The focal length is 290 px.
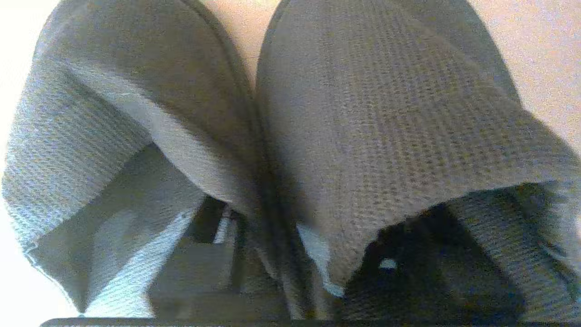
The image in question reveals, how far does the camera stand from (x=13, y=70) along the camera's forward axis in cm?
15.5
